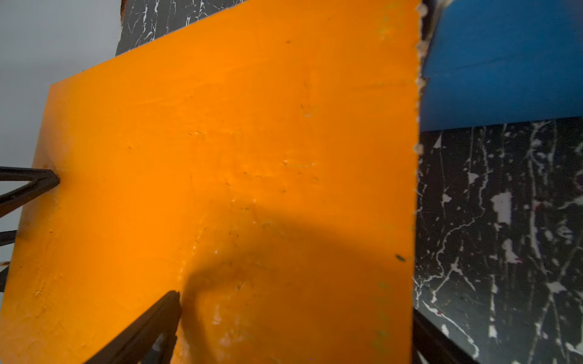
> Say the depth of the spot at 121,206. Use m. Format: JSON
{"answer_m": 0.126}
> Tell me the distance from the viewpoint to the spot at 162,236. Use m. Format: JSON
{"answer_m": 0.103}
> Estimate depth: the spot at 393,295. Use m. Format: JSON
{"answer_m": 0.062}
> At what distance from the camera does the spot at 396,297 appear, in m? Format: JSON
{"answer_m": 0.062}
